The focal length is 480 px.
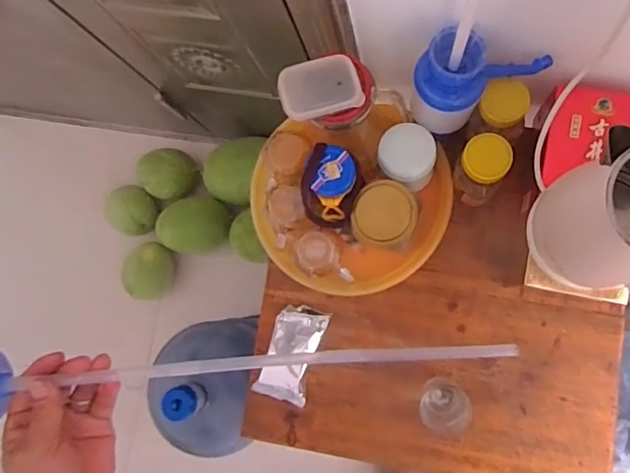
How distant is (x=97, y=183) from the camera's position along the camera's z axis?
1607 mm

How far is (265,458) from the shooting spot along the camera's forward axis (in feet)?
4.01

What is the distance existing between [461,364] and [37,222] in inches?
52.48

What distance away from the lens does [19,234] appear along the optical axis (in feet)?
4.92

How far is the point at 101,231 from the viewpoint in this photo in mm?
1608

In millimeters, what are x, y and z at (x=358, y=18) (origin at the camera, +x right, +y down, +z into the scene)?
(58, -281, 619)

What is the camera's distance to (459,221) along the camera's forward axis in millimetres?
723

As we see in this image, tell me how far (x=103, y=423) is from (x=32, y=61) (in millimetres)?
1159

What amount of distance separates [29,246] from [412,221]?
1.31m

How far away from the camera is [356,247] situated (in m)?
0.78

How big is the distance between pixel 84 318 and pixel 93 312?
3.8 centimetres

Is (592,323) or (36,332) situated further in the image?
(36,332)

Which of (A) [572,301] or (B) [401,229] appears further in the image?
(A) [572,301]

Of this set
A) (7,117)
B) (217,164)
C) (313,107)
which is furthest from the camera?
(7,117)

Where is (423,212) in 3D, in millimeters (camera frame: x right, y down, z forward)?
(177, -38, 761)

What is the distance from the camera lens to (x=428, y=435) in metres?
0.70

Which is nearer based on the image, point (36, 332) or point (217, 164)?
point (217, 164)

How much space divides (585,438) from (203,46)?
0.86 meters

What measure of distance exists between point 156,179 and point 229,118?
24.0 centimetres

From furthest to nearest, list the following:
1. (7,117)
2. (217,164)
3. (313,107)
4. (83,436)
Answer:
(7,117) → (217,164) → (313,107) → (83,436)

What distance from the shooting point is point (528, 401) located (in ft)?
2.22

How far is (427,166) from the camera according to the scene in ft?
2.24

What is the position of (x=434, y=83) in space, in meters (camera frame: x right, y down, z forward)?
(0.155, -0.196, 0.603)
